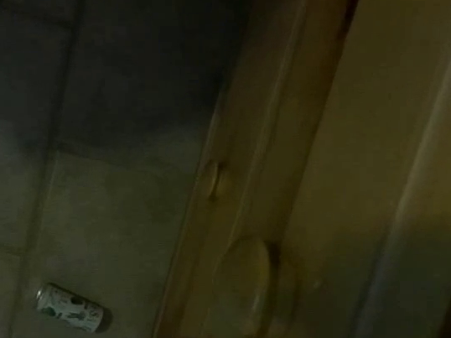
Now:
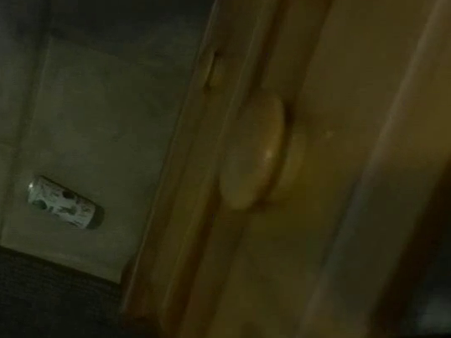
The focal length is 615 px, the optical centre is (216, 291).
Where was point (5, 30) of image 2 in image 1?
[14, 148]
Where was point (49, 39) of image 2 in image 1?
[57, 154]
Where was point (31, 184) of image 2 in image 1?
[39, 291]
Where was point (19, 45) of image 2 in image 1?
[28, 161]
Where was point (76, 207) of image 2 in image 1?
[85, 312]
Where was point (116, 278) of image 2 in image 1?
out of view
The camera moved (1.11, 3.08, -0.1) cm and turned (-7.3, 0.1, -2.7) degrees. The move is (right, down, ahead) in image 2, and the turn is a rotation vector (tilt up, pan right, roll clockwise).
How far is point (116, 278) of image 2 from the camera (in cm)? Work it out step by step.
Same point in image 1: out of view, so can't triangulate
Depth by eye ≈ 100.3 cm
